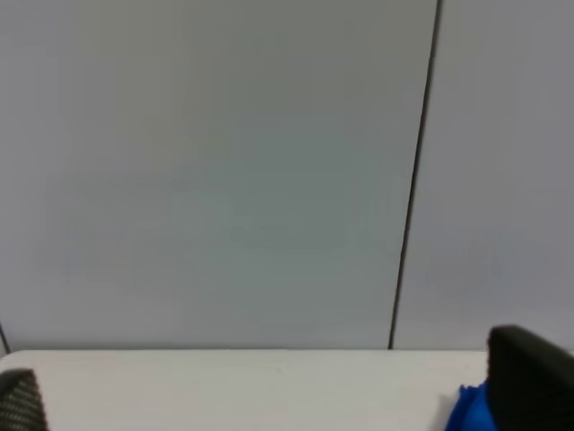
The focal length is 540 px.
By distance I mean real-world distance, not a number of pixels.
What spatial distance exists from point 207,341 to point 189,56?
300mm

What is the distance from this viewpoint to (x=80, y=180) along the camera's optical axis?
0.473 m

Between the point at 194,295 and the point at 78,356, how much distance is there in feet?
0.400

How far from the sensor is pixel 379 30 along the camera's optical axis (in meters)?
0.415

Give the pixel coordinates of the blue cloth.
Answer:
(471,409)

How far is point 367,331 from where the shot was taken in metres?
0.581

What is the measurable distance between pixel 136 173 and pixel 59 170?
64 mm

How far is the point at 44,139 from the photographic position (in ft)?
1.481

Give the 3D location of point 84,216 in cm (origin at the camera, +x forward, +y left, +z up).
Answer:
(49.2, 18.6, 0.1)

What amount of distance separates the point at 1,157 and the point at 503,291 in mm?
484

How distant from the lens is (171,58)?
42.1cm

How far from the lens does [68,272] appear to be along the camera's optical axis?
523mm

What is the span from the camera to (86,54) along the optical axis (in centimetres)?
41.7

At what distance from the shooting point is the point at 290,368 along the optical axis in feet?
1.774

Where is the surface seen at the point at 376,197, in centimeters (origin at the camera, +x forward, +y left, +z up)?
(49.6, -7.7, 1.8)
